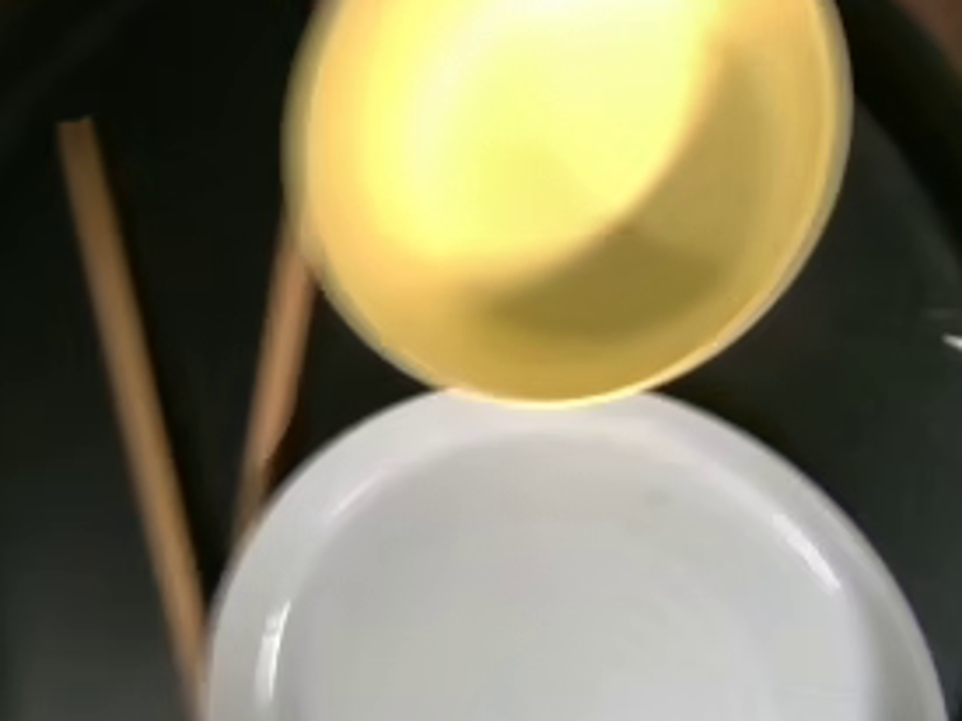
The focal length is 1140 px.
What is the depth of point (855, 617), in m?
0.26
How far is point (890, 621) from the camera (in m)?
0.25
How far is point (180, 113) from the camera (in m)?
0.33
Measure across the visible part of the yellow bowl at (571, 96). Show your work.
Physical span ≈ 12.1 cm
Edges: (288, 122), (848, 122)
Apparent span = 848 − 288 = 560 px
